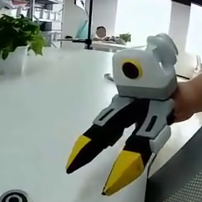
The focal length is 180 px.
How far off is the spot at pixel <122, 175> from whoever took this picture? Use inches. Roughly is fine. 6 inches
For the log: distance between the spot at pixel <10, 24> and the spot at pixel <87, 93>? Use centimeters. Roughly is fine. 46 centimeters
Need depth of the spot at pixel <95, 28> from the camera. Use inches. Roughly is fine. 200 inches
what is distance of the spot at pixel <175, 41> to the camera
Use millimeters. 4666 millimeters
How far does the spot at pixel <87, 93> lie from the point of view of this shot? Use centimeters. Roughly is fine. 56 centimeters
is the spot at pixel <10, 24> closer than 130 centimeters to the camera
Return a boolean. True
